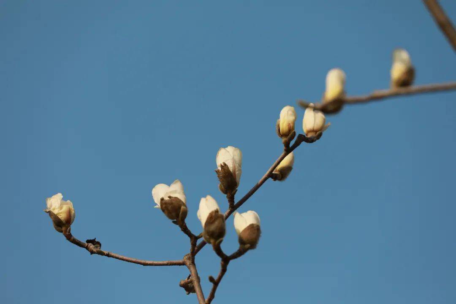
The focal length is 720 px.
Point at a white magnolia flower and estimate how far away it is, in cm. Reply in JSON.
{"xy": [231, 160], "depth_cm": 64.1}
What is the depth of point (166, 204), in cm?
59.9
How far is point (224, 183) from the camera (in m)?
0.632
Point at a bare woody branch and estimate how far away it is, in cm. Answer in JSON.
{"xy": [119, 256], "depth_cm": 62.6}
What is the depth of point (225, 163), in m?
0.635
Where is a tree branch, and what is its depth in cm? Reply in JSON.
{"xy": [262, 179], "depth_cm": 64.4}
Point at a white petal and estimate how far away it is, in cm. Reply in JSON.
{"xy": [235, 162], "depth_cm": 64.5}
